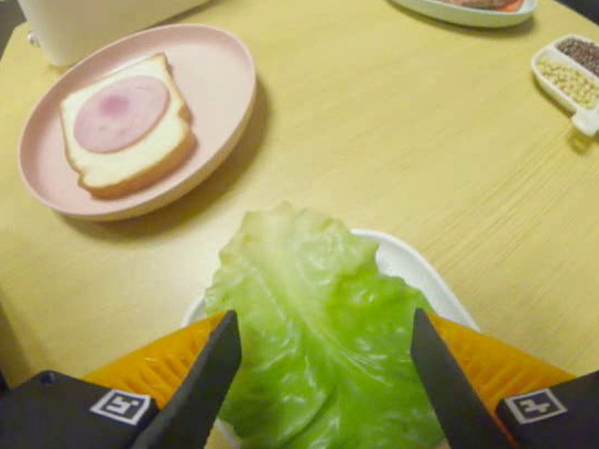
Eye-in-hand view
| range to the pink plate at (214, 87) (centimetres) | 26.2 |
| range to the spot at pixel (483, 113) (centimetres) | 24.8 |
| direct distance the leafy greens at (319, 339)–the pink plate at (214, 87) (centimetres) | 22.7 |
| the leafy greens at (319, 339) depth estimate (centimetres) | 14.3 |
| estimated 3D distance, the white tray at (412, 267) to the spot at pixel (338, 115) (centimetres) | 14.8 |
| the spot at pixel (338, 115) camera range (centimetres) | 26.5 |
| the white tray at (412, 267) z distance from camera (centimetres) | 19.4 |
